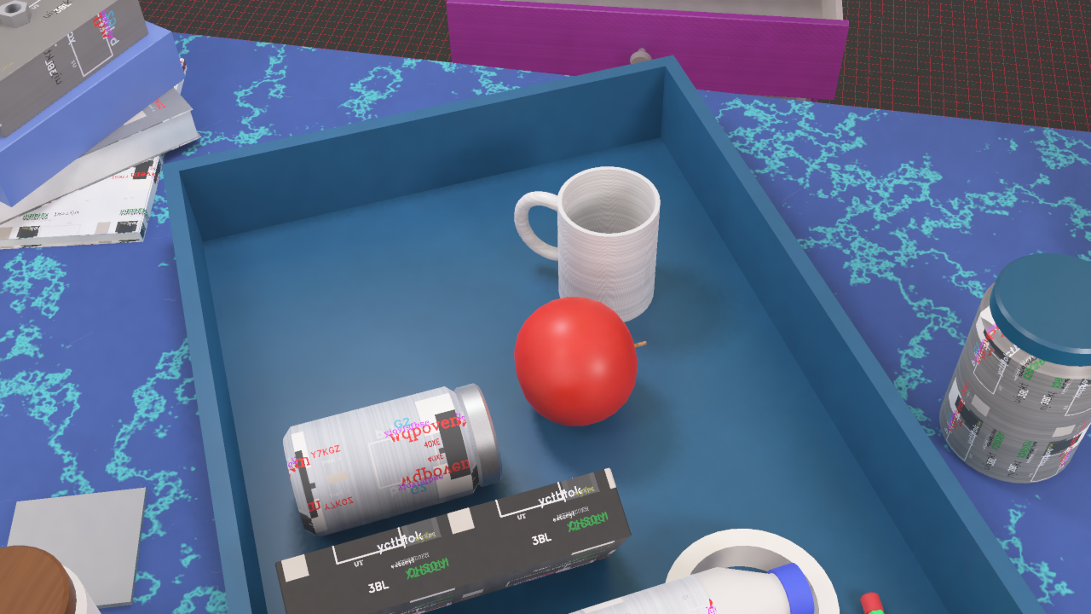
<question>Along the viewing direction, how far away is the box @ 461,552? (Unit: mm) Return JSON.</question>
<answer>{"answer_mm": 612}</answer>
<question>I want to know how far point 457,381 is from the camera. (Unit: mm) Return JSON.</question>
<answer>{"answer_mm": 796}</answer>
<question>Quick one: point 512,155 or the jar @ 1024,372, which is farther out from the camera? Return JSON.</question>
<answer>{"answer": "point 512,155"}</answer>
